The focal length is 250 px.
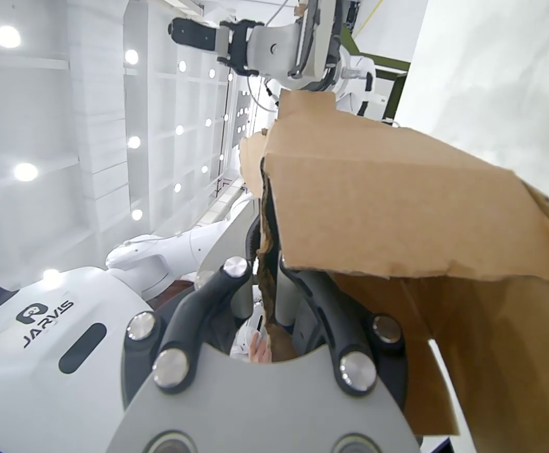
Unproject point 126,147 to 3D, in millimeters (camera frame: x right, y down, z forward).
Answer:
(-2657, -1411, 4236)

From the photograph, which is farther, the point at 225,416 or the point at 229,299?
the point at 229,299

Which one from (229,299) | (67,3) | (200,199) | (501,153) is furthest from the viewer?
(200,199)

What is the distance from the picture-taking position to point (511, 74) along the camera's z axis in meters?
0.228

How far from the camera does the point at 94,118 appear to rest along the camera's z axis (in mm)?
3601

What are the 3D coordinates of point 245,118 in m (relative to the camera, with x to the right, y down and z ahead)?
(-0.772, -2.855, 6.192)

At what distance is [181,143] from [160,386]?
5.875 meters

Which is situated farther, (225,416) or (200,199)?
(200,199)

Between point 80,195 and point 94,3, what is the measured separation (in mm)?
2915

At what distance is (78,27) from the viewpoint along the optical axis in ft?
9.678

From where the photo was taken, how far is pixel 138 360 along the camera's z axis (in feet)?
0.226

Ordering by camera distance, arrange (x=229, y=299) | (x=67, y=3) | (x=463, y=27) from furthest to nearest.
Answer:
(x=67, y=3) > (x=463, y=27) > (x=229, y=299)

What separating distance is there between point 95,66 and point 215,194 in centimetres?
384.4

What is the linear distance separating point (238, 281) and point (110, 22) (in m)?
5.123

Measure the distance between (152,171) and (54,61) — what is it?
226.3 cm

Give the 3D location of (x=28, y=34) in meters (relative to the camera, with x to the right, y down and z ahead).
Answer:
(-3.202, -2.428, 2.621)

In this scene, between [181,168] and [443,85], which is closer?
[443,85]

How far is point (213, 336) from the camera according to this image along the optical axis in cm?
7.7

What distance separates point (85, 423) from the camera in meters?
0.282

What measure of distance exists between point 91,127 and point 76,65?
0.903 meters

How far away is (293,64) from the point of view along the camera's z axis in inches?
7.64

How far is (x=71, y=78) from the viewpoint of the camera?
3263 mm

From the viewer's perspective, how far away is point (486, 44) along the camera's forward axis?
26.4 centimetres
